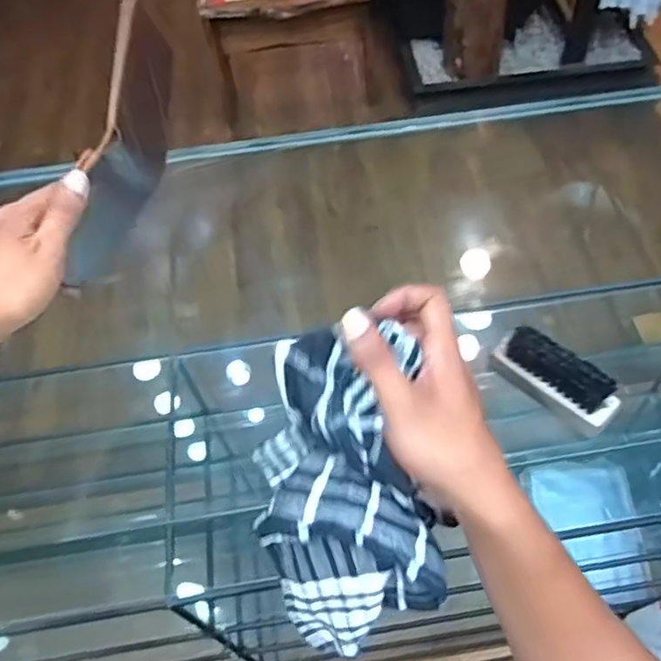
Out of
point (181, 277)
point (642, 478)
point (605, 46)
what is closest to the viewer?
point (642, 478)

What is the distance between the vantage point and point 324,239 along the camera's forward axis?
2135mm

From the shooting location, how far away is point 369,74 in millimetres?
2591

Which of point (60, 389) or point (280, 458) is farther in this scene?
point (60, 389)

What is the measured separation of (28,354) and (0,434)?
237 mm

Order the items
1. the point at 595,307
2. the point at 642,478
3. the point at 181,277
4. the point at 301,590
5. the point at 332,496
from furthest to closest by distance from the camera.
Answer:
the point at 181,277, the point at 595,307, the point at 642,478, the point at 301,590, the point at 332,496

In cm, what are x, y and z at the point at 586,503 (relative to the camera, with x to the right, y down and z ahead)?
(57.4, 38.8, 134.6)

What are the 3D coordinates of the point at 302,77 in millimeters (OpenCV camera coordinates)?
(-96, -939, 2452)

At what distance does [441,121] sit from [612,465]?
1.023 metres

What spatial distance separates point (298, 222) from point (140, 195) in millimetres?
516

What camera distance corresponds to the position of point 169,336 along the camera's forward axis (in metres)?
2.058

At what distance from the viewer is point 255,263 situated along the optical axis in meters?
2.111

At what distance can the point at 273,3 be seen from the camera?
7.066 ft

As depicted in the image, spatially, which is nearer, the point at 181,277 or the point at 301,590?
the point at 301,590

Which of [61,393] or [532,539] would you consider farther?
[61,393]

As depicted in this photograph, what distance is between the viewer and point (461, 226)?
2614 millimetres

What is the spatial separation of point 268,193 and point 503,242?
2.924ft

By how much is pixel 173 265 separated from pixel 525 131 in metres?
1.275

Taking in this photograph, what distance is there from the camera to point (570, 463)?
1.388 meters

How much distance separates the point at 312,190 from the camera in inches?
87.86

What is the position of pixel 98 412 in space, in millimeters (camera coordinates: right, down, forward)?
(-628, 228, 1759)

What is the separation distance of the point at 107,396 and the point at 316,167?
41.65 inches

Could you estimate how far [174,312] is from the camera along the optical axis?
2.106 metres
